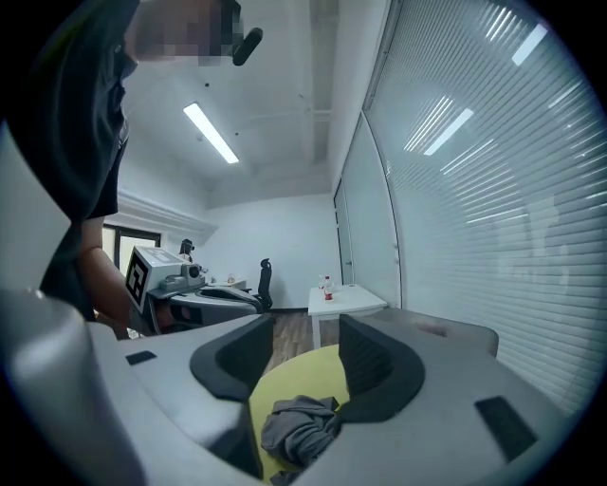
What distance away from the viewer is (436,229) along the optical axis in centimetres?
51.3

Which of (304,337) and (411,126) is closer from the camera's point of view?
(411,126)

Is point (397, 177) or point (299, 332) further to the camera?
point (299, 332)

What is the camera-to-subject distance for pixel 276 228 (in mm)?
3044

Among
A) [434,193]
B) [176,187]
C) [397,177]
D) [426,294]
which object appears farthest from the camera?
[176,187]

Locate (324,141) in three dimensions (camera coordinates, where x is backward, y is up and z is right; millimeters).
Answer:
(-2769, 2248, 420)

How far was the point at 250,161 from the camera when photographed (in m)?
2.99

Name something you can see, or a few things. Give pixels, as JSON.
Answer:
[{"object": "garment", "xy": [299, 427]}]

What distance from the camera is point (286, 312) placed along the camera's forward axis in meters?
2.83

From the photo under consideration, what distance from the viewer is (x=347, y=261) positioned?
2.26 meters

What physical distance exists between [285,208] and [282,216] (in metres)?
0.20

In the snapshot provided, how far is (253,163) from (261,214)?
1305 mm

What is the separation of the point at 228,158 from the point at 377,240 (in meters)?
2.48

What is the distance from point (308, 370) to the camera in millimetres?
462

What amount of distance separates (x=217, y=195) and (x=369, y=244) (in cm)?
367.1

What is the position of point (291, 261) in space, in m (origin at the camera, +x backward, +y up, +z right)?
(-2.946, -0.368, -0.292)

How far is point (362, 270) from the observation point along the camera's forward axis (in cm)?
155.6

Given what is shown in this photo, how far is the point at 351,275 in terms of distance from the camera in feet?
6.82
